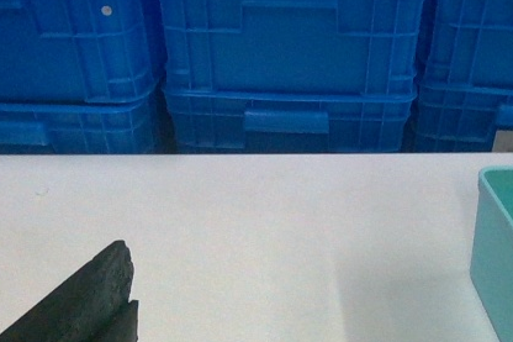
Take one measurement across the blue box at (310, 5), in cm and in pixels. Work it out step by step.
Physical span ≈ 28.8 cm
Endpoints: (162, 5), (422, 5)
Span in pixels = 422 - 162 = 260 px
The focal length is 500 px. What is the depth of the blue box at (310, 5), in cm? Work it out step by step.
Distance from the camera = focal length · physical span / span in pixels = 500 · 28.8 / 260 = 55.4 cm
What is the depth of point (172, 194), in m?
0.52
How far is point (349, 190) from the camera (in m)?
0.53
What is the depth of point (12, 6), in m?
0.51
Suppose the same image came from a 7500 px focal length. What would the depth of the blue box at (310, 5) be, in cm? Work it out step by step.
Distance from the camera = focal length · physical span / span in pixels = 7500 · 28.8 / 260 = 830.8 cm
